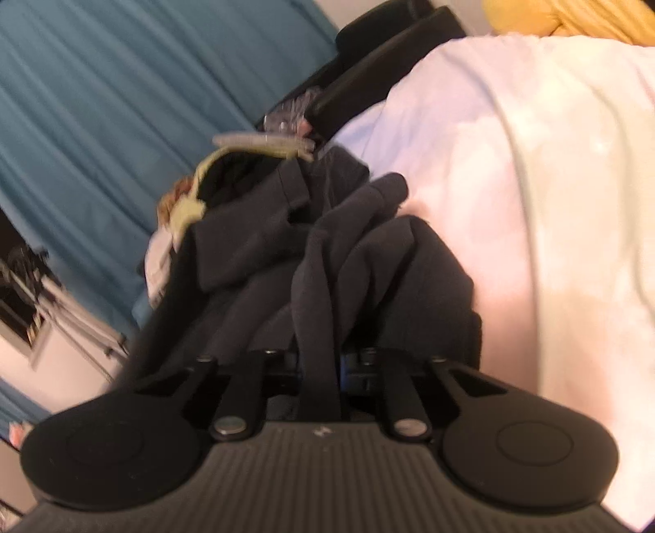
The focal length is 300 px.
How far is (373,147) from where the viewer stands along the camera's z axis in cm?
29.9

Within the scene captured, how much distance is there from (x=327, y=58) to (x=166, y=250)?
1.230m

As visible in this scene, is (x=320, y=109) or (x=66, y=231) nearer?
(x=320, y=109)

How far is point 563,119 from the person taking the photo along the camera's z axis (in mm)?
155

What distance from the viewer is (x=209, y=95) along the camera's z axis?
43.93 inches

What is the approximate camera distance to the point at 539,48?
0.216 meters

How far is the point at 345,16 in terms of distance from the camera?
3.765 feet

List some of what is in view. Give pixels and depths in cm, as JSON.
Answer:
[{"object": "blue curtain", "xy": [122, 102], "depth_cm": 94.1}]

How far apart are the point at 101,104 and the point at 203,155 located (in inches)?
21.86

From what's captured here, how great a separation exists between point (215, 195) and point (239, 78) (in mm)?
734

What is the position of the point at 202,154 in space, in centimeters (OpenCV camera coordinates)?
(-54.3, -49.3, 120.6)

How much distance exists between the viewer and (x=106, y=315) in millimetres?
1034

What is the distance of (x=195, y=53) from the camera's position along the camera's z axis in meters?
1.014

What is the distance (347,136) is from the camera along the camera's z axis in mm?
367

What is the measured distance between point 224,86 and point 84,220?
2.816 ft

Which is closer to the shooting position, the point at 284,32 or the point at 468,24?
the point at 468,24

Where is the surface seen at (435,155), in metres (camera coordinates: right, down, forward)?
(0.087, -0.089, 0.222)

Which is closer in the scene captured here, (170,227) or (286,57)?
(170,227)
